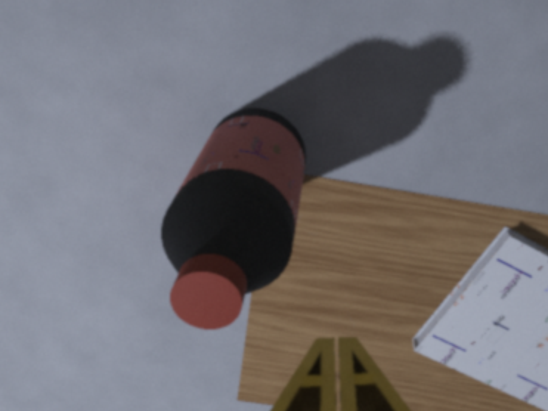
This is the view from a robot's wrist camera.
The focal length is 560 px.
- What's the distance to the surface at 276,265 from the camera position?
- approx. 272 millimeters
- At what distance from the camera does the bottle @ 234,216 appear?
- approx. 256 millimeters
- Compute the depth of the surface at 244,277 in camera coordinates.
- approx. 246 millimeters
